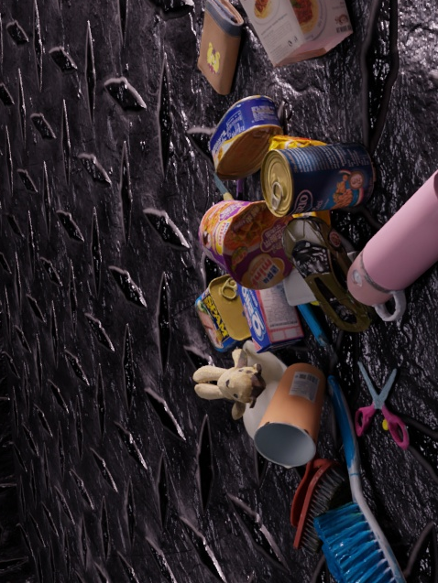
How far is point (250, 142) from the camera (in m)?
1.113
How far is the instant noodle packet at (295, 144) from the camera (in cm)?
106.2
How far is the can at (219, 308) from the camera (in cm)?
128.9
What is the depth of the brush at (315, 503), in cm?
113.6
